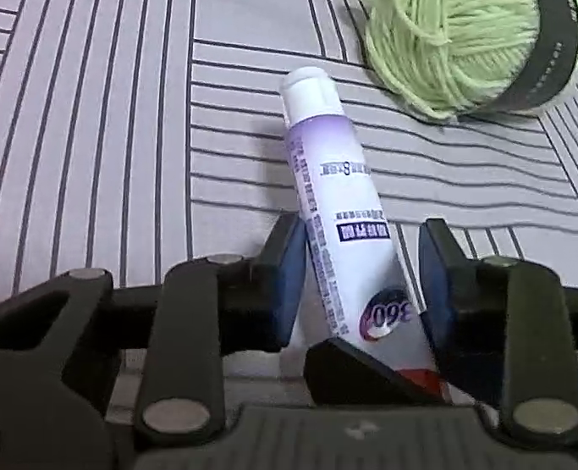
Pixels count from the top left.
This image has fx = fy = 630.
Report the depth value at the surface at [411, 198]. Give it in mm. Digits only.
235
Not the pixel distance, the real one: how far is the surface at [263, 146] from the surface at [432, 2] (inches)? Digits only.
3.4
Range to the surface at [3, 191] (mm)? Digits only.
179
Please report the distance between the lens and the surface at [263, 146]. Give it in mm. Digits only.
226
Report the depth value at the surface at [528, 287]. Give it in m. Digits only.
0.098
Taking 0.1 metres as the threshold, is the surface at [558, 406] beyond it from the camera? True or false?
false
